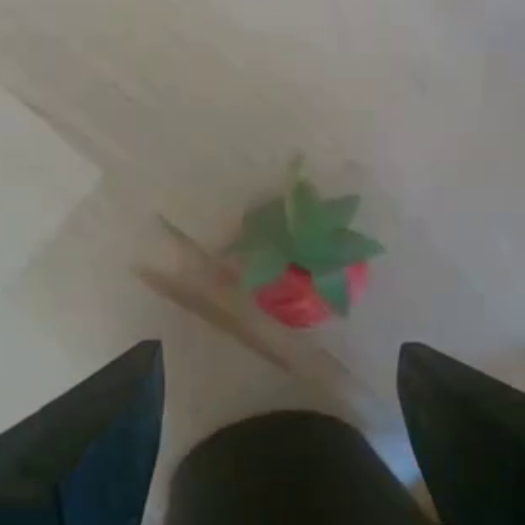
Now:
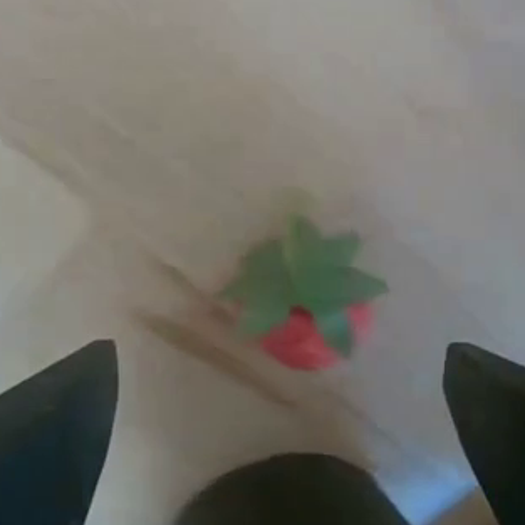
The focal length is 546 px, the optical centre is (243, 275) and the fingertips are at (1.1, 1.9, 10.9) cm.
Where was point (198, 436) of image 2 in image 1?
[194, 391]
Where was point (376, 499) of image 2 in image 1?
[365, 458]
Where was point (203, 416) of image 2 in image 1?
[202, 372]
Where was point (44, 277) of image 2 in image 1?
[51, 236]
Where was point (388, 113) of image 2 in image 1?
[386, 80]
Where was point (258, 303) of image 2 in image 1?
[257, 261]
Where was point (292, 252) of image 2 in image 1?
[293, 213]
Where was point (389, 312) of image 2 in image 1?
[385, 272]
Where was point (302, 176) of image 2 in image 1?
[302, 141]
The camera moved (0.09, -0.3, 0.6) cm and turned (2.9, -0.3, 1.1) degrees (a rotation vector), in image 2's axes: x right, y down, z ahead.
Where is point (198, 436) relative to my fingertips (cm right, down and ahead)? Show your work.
Match in image 1: (194, 391)
Lens distortion: small
With the camera's turn undone = (194, 391) rotated by (-2.9, 0.3, -1.1) degrees = (199, 421)
Disparity in y = 421 − 436 = -15 px
Pixels from centre = 421 − 275 = 146 px
Depth = (focal length × move down − pixels from centre × move ahead) ÷ disparity = (546 × (-0.3) − 146 × 0.6) ÷ (-15) = (-163.8 − 87.6) ÷ (-15) = -251.4 ÷ (-15) = 16.8 cm
Right of the camera = (x − centre x) × depth ÷ focal length = (198 − 243) × 16.8 ÷ 546 = -1.4 cm
Down from the camera = (y − centre y) × depth ÷ focal length = (436 − 275) × 16.8 ÷ 546 = 5.0 cm
Offset = (right, down, depth) − fingertips = (-1.4, 5.0, 16.8) − (1.1, 1.9, 10.9) = (-2.5, 3.1, 5.9) cm
Would closing now pinch that exact spot? no
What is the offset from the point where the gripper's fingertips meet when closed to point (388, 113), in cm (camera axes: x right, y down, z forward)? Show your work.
Match in image 1: (386, 80)
Lens distortion: small
With the camera's turn undone = (386, 80) rotated by (-2.9, 0.3, -1.1) degrees = (383, 108)
Disparity in x = 383 − 388 = -5 px, too small to triangulate
Estimated depth ≈ 12.7 cm
Right of the camera = (x − centre x) × depth ÷ focal length = (388 − 243) × 12.7 ÷ 546 = 3.4 cm
Down from the camera = (y − centre y) × depth ÷ focal length = (113 − 275) × 12.7 ÷ 546 = -3.8 cm
Offset = (right, down, depth) − fingertips = (3.4, -3.8, 12.7) − (1.1, 1.9, 10.9) = (2.3, -5.7, 1.8) cm
Would closing now pinch that exact spot? no
